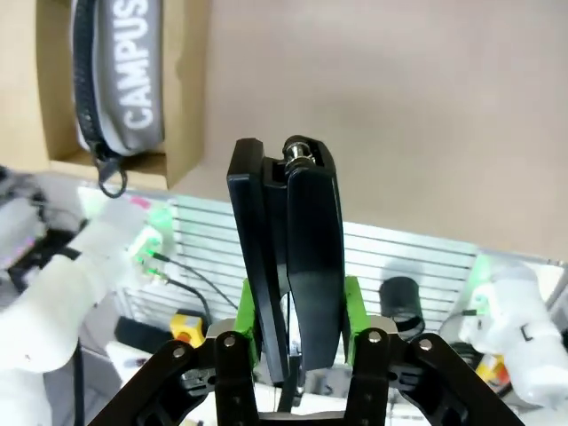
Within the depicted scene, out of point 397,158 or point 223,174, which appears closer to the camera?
point 397,158

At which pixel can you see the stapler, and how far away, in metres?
(306, 267), 0.109 metres

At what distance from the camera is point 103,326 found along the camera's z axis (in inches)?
96.39

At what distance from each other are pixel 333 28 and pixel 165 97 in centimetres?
17.5

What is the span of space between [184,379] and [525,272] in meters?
0.648

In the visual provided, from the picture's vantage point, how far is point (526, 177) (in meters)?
0.307

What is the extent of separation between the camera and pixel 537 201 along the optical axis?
12.48 inches

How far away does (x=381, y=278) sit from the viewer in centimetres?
59.7

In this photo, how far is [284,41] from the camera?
29.3 centimetres

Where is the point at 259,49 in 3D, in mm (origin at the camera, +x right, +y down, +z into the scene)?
(-25, -179, 301)

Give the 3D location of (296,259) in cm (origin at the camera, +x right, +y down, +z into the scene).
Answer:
(0.4, 1.2, 10.7)

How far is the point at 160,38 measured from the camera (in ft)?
0.983

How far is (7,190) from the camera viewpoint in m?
1.571

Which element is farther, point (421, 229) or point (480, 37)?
point (421, 229)

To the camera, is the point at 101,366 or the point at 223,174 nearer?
the point at 223,174

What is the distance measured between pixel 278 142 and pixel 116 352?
2.472ft

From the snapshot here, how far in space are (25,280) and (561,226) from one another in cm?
224.5

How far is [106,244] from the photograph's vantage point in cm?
52.7
